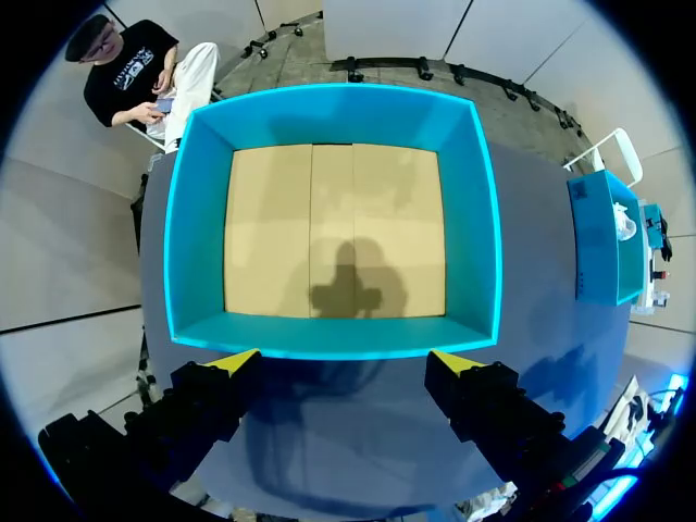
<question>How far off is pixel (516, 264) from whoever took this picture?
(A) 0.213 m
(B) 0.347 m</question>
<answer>B</answer>
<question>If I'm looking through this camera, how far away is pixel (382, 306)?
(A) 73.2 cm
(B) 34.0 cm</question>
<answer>B</answer>
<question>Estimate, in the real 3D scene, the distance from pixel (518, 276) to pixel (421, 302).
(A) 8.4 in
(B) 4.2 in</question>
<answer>A</answer>
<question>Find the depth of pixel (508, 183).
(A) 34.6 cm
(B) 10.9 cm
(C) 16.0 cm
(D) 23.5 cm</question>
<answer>A</answer>
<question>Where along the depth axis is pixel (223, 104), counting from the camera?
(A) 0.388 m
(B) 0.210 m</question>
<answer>B</answer>
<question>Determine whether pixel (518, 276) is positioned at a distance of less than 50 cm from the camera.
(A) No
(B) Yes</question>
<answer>B</answer>
